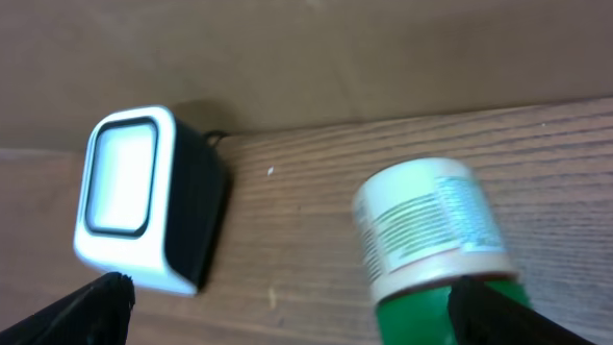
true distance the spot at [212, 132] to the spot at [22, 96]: 22.2 cm
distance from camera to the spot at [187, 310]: 25.3 cm
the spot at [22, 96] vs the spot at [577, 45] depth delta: 17.1 cm
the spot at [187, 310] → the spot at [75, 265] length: 15.8 cm
